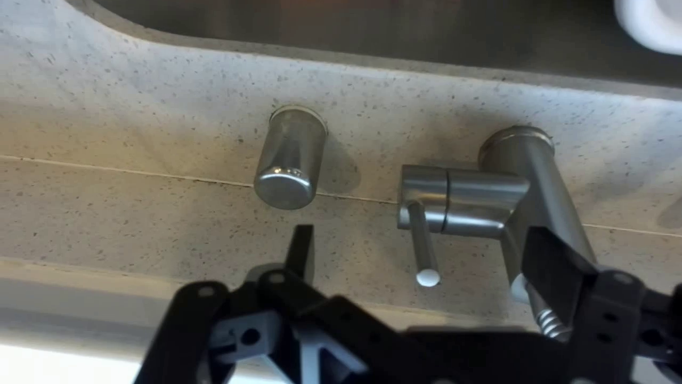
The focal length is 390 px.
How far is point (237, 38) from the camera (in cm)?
27.3
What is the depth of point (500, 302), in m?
0.286
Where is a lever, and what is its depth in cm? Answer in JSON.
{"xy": [423, 245], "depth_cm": 19.3}
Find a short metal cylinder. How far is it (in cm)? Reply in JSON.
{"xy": [291, 160], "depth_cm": 25.6}
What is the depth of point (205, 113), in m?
0.303
